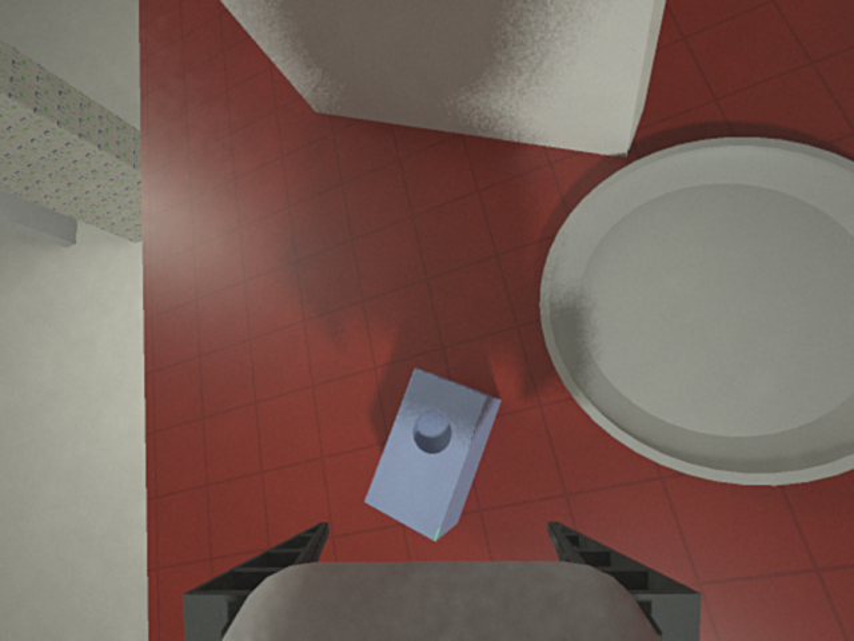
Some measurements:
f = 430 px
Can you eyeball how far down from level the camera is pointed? 67°
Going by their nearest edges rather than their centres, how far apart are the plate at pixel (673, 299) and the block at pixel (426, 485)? 3.0 centimeters
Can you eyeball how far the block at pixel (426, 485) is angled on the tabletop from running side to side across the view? 68°
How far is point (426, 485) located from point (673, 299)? 13.6 centimeters
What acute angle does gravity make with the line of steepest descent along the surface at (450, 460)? 90°
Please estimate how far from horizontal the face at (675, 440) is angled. 30°
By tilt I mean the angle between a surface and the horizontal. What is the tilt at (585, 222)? 37°
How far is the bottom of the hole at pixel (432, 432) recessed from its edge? 0.6 centimeters
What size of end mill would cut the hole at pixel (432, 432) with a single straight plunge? 1.7 centimeters
